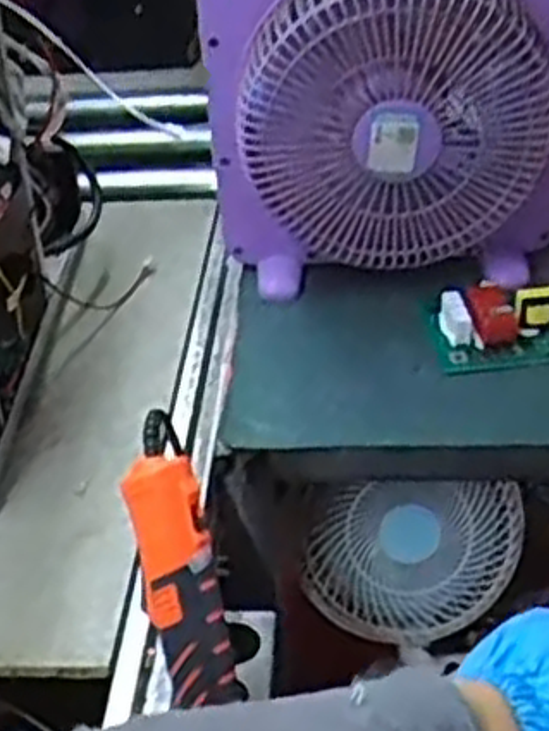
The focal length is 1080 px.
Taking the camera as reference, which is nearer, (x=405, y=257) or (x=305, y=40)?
(x=305, y=40)

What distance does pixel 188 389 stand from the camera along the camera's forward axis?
0.916 m

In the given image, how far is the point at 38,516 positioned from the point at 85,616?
4.70 inches

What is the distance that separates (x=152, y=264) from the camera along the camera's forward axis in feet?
3.592

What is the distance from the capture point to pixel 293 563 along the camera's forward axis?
99.0cm

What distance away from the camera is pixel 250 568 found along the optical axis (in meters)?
0.977

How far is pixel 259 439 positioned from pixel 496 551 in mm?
281

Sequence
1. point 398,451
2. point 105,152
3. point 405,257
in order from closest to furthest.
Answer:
point 398,451 → point 405,257 → point 105,152

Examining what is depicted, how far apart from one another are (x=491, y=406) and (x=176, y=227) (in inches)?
18.34

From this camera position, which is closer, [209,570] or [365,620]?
[209,570]

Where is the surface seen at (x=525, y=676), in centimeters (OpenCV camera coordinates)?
(8.0, 9.9, 34.2)

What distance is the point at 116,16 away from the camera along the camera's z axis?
1.499 meters

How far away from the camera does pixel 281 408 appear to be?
83.5cm

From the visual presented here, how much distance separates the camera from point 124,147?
4.144 feet

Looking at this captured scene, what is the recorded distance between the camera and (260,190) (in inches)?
35.86

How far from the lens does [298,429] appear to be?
81.1 cm

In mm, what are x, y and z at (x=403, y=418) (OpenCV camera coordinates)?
(96, 40, 805)

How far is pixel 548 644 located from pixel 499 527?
62.7cm

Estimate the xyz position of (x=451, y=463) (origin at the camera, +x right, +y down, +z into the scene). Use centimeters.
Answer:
(13.4, 7.4, 81.7)

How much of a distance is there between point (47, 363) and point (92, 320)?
0.228ft

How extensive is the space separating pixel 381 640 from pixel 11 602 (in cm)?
38.5

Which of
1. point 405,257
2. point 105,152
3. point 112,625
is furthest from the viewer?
point 105,152

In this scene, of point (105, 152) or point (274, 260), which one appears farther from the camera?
point (105, 152)
